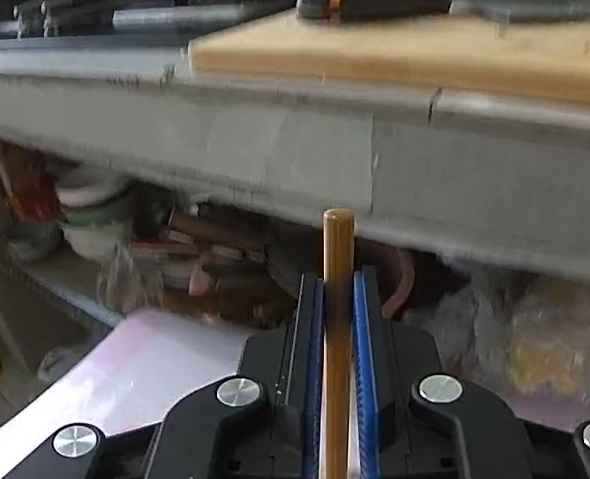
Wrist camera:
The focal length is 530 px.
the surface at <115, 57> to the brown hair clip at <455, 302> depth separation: No brown hair clip visible.
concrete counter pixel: <426, 143>
